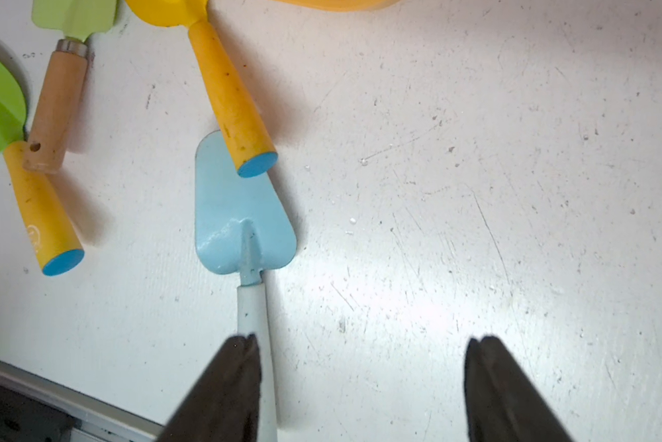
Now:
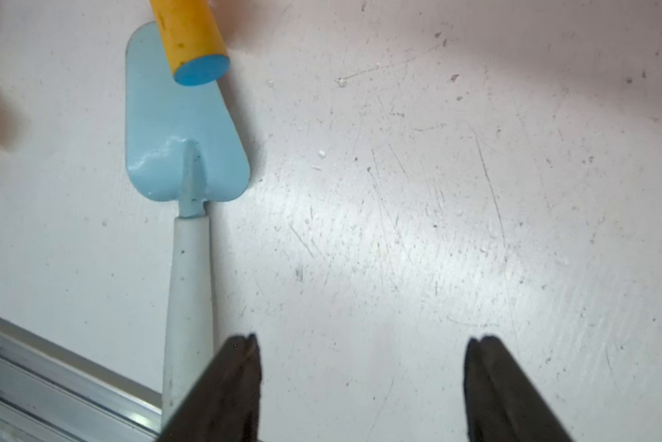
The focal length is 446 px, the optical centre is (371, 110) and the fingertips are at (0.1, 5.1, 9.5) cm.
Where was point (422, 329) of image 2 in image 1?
[450, 364]
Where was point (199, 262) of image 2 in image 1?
[259, 322]
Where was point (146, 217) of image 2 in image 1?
[212, 289]
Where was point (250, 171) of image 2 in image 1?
[296, 241]
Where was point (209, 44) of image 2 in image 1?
[263, 144]
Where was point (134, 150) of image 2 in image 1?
[201, 233]
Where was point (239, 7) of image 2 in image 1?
[280, 112]
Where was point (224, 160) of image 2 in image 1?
[274, 234]
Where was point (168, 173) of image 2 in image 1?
[229, 249]
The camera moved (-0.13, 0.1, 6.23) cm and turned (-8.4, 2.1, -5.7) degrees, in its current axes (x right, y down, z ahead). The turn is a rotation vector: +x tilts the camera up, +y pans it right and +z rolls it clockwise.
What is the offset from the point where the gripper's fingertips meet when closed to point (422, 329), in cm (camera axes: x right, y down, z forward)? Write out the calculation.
Same point in image 1: (450, 364)
Lens distortion: small, but non-square pixels can throw off triangulation
Depth by eye ~ 23.4 cm
Right of the camera ~ 2.7 cm
Down from the camera ~ 10.7 cm
Offset = (right, down, depth) - fingertips = (2.7, 10.7, 23.4) - (0.1, 5.1, 9.5) = (2.6, 5.6, 13.9) cm
Would the fingertips close on that exact spot? no
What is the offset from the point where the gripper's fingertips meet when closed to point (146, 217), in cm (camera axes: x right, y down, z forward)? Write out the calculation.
Same point in image 1: (212, 289)
Lens distortion: small
Corrected for the turn = (212, 289) rotated by (8.4, -2.1, 5.7) degrees = (187, 202)
Disparity in x = 187 - 146 = 41 px
Pixels from centre = 187 - 371 = -184 px
Depth = (focal length * move right - pixels from centre * move ahead) / disparity = (446 * (-0.13) - (-184) * 6.23) / 41 = (-57.98 - (-1146.32)) / 41 = 1088.34 / 41 = 26.5 cm
Right of the camera ~ -13.3 cm
Down from the camera ~ 5.9 cm
Offset = (right, down, depth) - fingertips = (-13.3, 5.9, 26.5) - (0.1, 5.1, 9.5) = (-13.4, 0.8, 17.0) cm
Would the fingertips close on that exact spot? no
